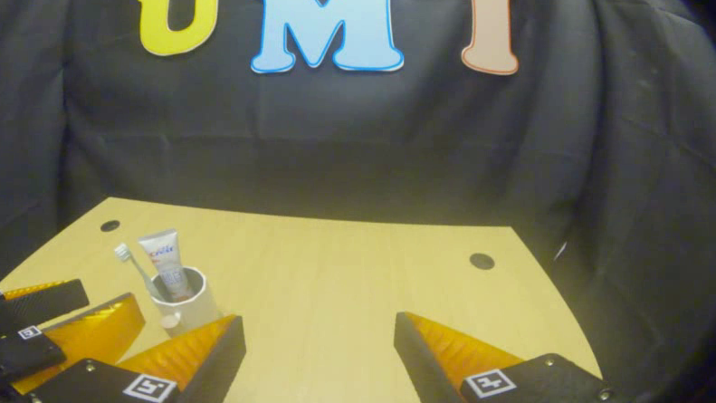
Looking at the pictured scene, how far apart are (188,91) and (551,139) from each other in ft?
3.03

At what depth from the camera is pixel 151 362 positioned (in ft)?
0.24

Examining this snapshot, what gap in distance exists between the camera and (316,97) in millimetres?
596

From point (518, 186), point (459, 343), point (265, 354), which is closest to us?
point (459, 343)

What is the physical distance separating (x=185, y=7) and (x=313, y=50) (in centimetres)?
40.7

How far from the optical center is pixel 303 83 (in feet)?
1.92

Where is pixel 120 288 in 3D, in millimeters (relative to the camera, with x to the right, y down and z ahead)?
(-389, 173, 345)

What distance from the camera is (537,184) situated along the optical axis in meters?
0.65

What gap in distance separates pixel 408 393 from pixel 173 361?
0.30 m

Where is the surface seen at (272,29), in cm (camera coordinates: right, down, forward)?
(-18.2, -44.7, 53.3)

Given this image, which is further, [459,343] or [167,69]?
[167,69]

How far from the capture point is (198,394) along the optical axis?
63 millimetres

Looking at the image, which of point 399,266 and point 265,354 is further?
point 399,266

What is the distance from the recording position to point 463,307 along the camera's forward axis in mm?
411

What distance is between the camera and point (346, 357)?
323mm

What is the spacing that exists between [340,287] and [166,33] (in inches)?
32.32

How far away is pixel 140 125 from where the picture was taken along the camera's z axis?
62.5 centimetres

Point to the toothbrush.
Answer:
[128, 263]
